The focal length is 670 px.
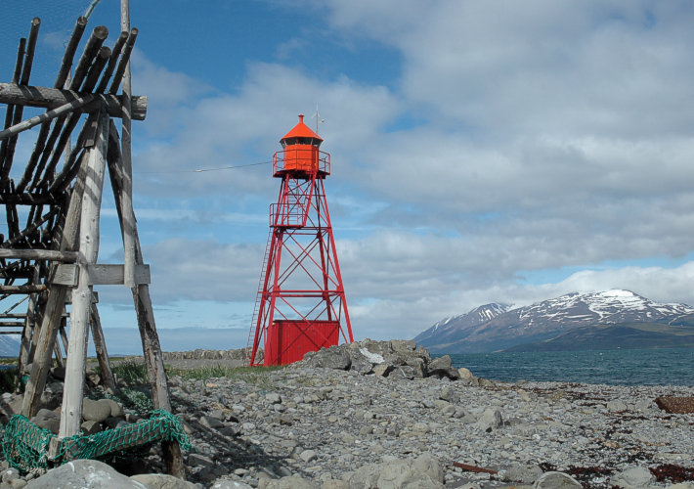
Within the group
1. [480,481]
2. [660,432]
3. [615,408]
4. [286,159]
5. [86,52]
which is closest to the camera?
[86,52]

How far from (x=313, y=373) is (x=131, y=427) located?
1455cm

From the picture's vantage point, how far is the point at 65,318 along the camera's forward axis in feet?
54.5

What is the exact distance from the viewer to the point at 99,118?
9.83m

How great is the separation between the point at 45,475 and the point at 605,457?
1214 centimetres

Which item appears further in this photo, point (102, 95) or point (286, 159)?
point (286, 159)

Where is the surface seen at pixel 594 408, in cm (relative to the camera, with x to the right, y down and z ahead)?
(874, 578, 2352)

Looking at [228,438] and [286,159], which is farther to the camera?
[286,159]

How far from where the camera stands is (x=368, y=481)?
36.8ft

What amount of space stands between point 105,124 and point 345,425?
10.0 metres

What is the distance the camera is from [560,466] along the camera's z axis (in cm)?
1409

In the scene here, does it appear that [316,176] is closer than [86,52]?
No

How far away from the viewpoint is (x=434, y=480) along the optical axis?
448 inches

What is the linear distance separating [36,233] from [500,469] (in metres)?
11.6

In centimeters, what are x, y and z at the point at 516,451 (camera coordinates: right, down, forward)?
(387, 472, 1522)

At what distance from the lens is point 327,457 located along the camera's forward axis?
13.8 meters

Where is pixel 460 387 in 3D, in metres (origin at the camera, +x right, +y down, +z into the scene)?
(4.60, 5.79, 26.94)

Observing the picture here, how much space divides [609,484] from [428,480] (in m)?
4.16

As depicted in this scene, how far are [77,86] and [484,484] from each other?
9613mm

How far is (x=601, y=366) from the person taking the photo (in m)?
78.1

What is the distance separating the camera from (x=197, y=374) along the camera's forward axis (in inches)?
778

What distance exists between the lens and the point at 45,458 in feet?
30.0

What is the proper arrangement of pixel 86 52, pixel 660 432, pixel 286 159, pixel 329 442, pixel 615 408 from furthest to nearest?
1. pixel 286 159
2. pixel 615 408
3. pixel 660 432
4. pixel 329 442
5. pixel 86 52
